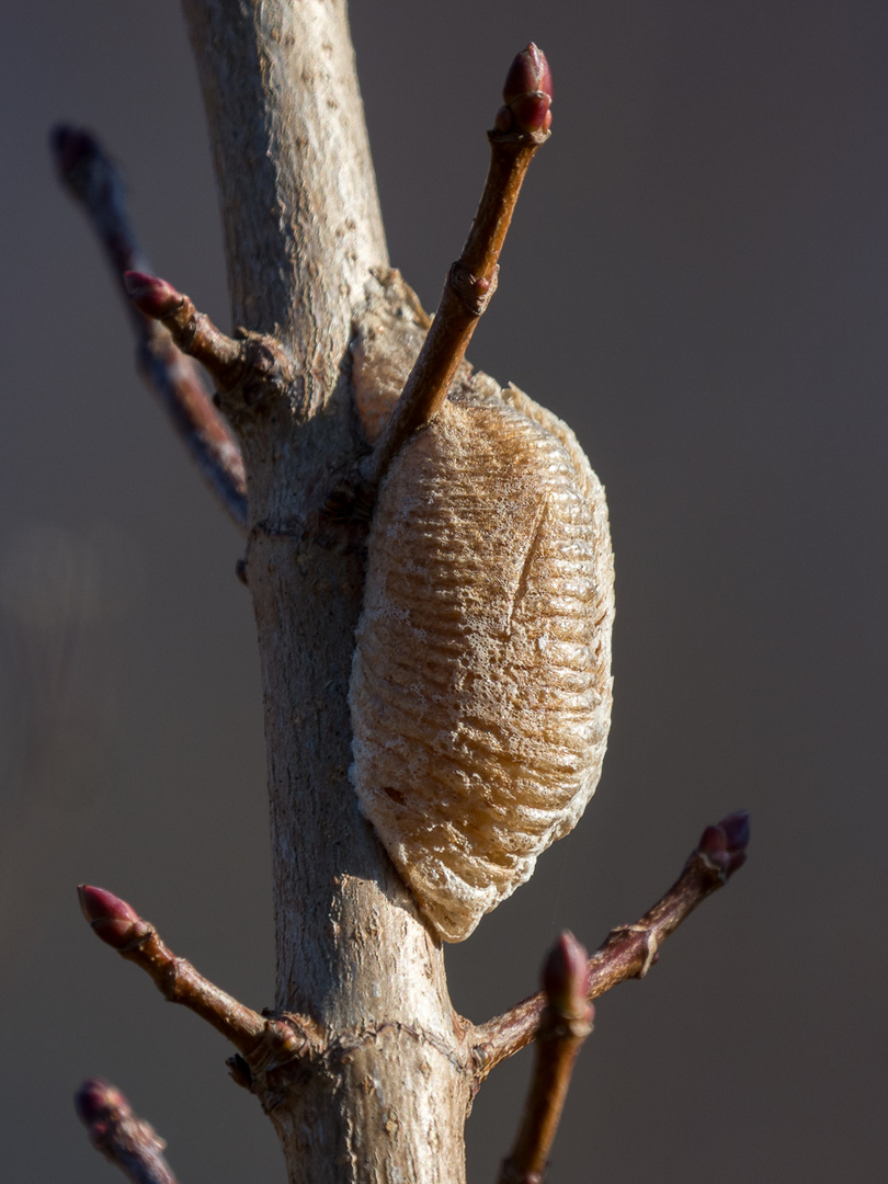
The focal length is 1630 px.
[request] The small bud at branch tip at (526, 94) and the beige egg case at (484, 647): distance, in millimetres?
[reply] About 28 mm
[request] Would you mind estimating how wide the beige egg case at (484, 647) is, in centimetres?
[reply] About 1.3 cm
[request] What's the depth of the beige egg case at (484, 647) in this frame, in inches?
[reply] About 3.3 in
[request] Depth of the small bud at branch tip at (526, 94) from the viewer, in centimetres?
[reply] About 6.9 cm
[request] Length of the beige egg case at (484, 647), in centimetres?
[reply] About 2.9 cm
